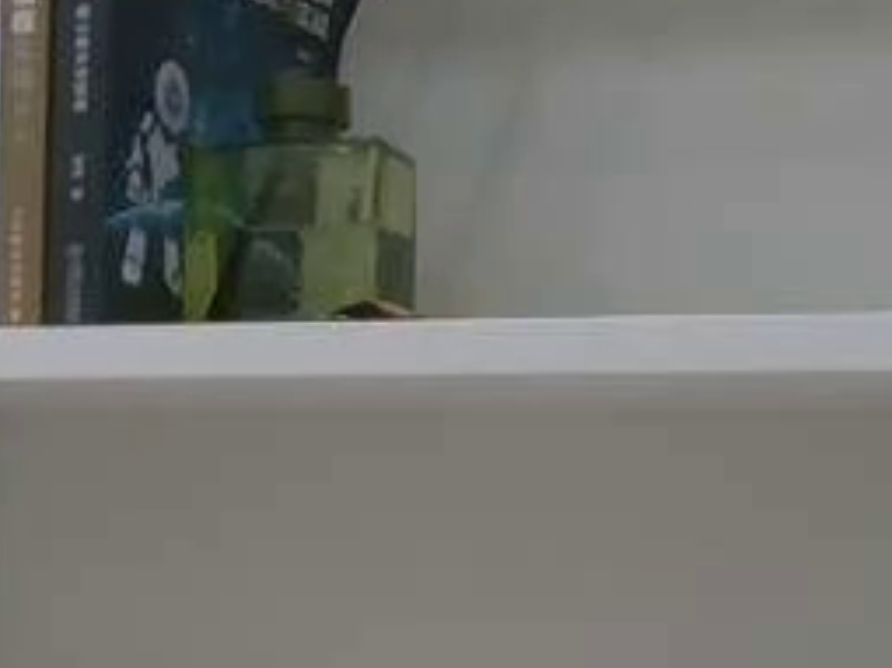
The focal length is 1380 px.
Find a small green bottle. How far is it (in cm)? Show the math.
Pixel: (299, 215)
Opposite edges: (187, 195), (414, 195)
Span in the image = 414 - 187 = 227 px
Actual span ~ 9.7 cm
Depth = focal length * actual span / span in the image = 1380 * 9.7 / 227 = 59.0 cm
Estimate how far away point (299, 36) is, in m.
0.663
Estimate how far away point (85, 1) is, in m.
0.526
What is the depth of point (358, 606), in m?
0.688
